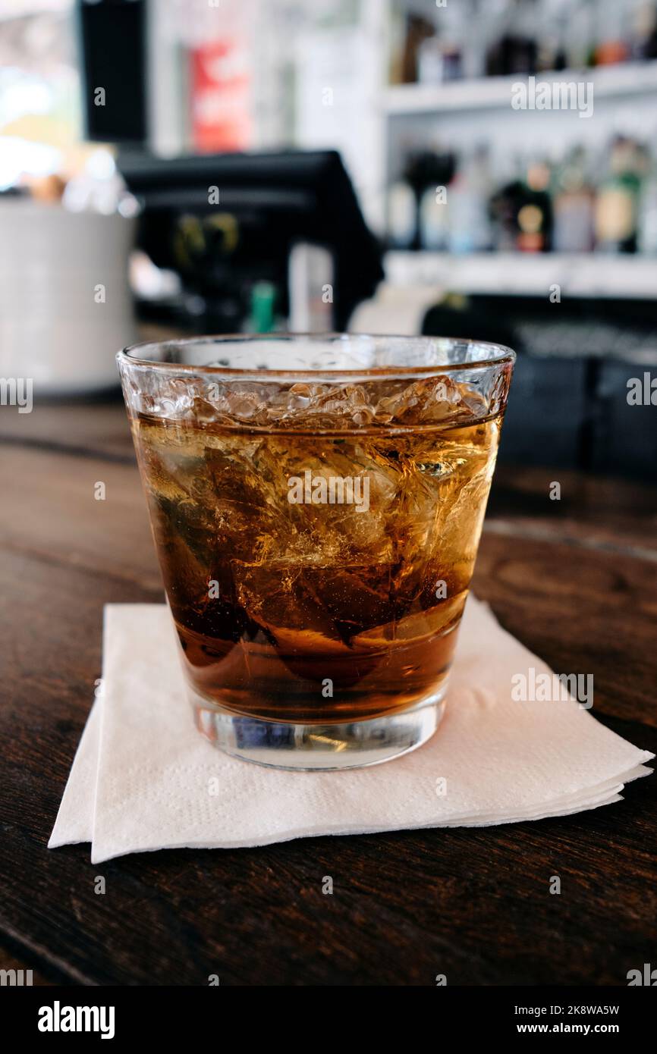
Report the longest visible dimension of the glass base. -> approximately 0.052 m
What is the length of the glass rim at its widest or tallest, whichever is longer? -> approximately 0.087 m
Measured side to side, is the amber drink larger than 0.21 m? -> no
